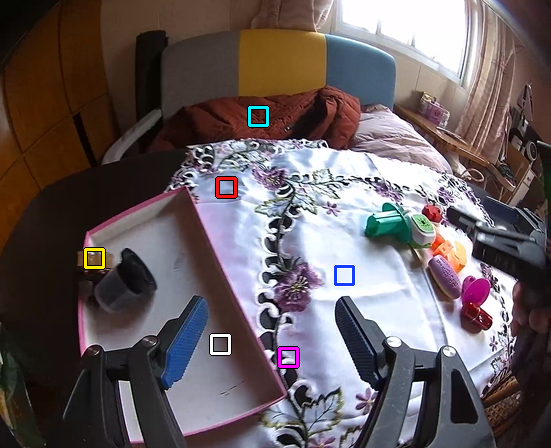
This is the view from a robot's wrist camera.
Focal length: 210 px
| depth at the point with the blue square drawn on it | 23.9 centimetres |
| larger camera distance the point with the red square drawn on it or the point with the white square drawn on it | The point with the red square drawn on it |
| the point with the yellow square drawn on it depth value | 18.3 centimetres |
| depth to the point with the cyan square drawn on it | 63.8 centimetres |
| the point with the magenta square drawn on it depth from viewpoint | 18.4 centimetres |
